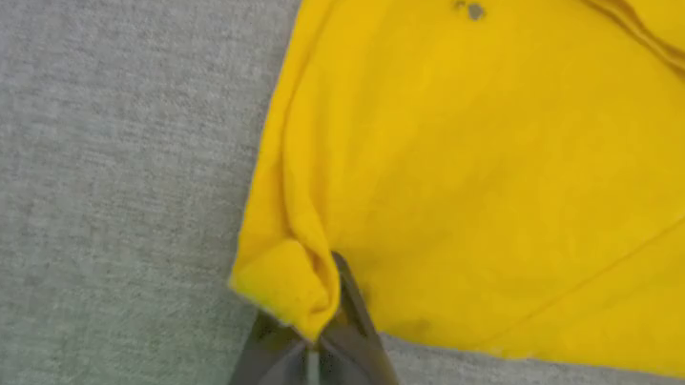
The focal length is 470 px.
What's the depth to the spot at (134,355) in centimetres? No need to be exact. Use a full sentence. Looking through the camera, the spot at (134,355) is about 9 centimeters away.
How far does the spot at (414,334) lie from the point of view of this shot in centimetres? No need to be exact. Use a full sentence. In camera coordinates, the spot at (414,334) has a depth of 10 centimeters.
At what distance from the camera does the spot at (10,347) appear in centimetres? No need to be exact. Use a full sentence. From the lens, the spot at (10,347) is about 8 centimeters away.
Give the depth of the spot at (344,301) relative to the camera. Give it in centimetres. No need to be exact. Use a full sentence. The spot at (344,301) lies at roughly 9 centimeters from the camera.
